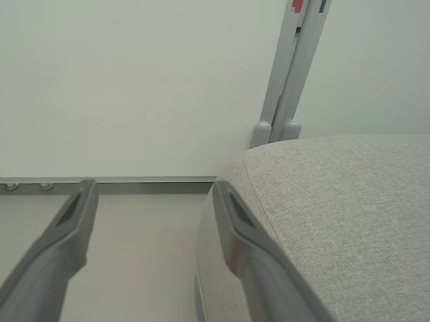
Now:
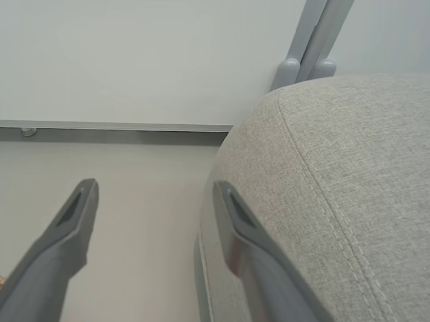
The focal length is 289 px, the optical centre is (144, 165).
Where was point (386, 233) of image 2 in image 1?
[306, 244]
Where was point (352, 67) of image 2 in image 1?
[314, 125]
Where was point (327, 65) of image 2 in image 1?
[293, 126]
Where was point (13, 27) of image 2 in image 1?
[42, 105]
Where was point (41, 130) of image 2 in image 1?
[57, 185]
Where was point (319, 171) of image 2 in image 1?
[268, 208]
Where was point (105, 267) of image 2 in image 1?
[117, 302]
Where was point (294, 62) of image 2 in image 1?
[266, 124]
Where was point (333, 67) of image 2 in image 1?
[299, 128]
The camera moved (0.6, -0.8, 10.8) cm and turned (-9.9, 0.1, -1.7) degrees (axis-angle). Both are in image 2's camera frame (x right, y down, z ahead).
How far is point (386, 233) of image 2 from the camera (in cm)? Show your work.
In image 1: (306, 244)
Lens distortion: too large to triangulate
Depth by eye: about 16.0 cm
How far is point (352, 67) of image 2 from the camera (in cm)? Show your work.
In image 1: (314, 125)
Lens distortion: too large to triangulate
Depth by eye: about 52.9 cm
